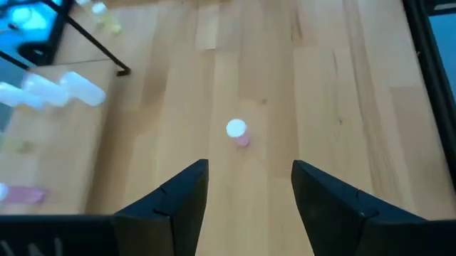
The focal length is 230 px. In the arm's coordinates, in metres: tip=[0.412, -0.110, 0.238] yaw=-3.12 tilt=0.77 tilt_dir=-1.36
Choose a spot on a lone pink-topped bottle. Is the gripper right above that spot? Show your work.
Lone pink-topped bottle: pixel (236, 131)
Going straight down, the gripper lands at: (268, 209)
Gap right in the image ≈ -0.034 m
Gap up in the image ≈ 0.098 m
Image right, in the arm's axes = (cos(yaw), sin(yaw)) = (cos(-3.12), sin(-3.12)) = (-1.000, -0.022)
Image up, in the arm's axes = (-sin(yaw), cos(yaw)) = (0.022, -1.000)
Move = gap right × image right + gap up × image up = -0.034 × (-1.000, -0.022) + 0.098 × (0.022, -1.000) = (0.036, -0.097) m
New position = tip + move = (0.412, -0.110) + (0.036, -0.097) = (0.448, -0.207) m
Distance to move = √(0.036² + (-0.097)²) = 0.103 m
Lined up (within 0.02 m)? 0.103 ≥ 0.02, so no
